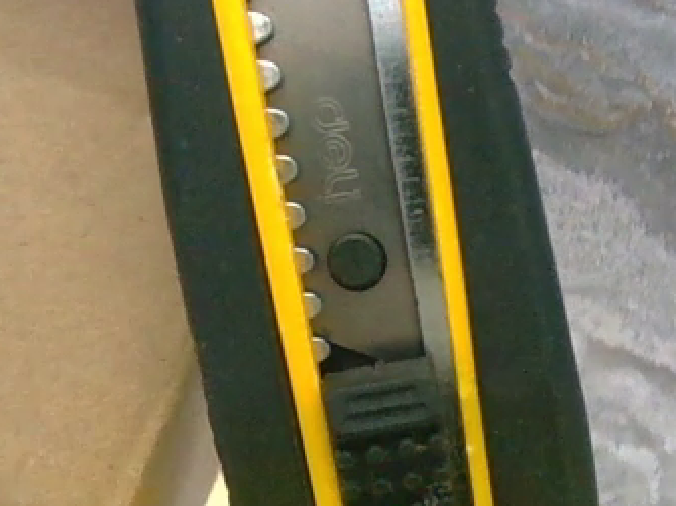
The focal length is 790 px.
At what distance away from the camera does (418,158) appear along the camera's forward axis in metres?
0.07

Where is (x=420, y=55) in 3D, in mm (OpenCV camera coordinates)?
(8, -18, 71)

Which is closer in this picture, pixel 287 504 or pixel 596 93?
pixel 287 504

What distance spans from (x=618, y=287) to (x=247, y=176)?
0.20 m

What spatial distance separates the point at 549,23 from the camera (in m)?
0.27

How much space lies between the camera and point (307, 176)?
0.08 metres

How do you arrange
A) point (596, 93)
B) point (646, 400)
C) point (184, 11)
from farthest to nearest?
point (596, 93)
point (646, 400)
point (184, 11)

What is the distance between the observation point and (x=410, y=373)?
7.6cm

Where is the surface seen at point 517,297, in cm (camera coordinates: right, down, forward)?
(1.6, 0.4, 7.1)

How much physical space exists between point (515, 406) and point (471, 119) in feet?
0.09

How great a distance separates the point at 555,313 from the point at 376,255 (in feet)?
0.06

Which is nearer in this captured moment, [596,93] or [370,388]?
[370,388]

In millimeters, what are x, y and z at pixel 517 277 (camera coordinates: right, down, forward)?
(16, 2, 71)

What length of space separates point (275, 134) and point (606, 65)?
0.22m

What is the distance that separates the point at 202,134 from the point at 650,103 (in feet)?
0.73

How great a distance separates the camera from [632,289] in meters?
0.24

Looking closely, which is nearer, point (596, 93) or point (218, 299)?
point (218, 299)

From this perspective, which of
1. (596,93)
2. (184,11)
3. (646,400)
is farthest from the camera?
(596,93)

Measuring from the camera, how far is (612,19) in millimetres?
265

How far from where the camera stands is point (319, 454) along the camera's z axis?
0.07 m

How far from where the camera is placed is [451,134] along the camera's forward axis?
0.07 metres

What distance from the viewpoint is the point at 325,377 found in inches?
3.01
